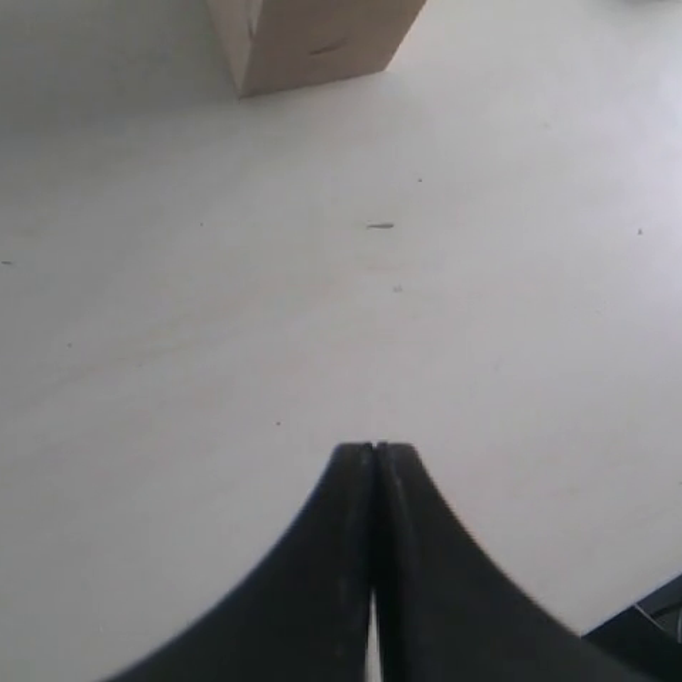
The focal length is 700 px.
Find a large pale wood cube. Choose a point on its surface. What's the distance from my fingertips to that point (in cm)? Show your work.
Where the fingertips would meet: pixel (383, 495), depth ≈ 12.0 cm
Large pale wood cube: pixel (283, 43), depth ≈ 30.1 cm
Ahead = object depth − fingertip depth = 30.1 − 12.0 = 18.1 cm
Right of the fingertips ≈ -4.1 cm
Down from the fingertips ≈ -14.6 cm
Distance = √(ahead² + right² + down²) = √(18.1² + (-4.1)² + (-14.6)²) = 23.6 cm
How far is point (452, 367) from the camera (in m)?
0.34
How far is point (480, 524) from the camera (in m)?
0.33
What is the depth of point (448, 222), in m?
0.36
